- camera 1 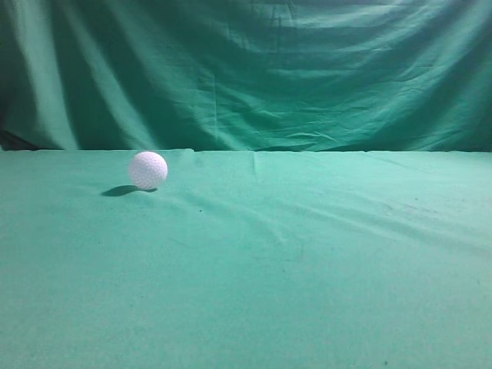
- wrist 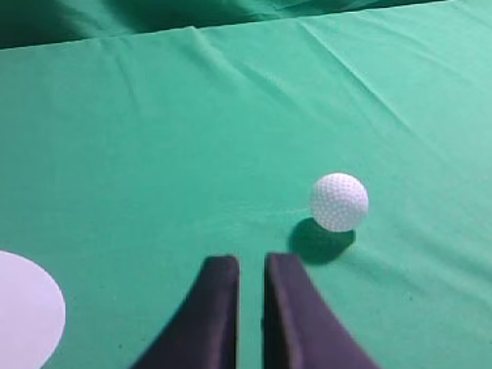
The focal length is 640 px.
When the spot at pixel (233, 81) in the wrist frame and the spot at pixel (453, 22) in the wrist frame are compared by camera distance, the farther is the spot at pixel (453, 22) in the wrist frame.
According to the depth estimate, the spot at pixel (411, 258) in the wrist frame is 17 in from the camera.
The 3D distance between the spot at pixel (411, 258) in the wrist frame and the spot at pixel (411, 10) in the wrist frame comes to 19 in.
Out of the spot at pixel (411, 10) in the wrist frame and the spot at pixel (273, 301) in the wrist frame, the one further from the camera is the spot at pixel (411, 10) in the wrist frame.
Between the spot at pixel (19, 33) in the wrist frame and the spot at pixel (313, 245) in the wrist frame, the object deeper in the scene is the spot at pixel (19, 33) in the wrist frame.
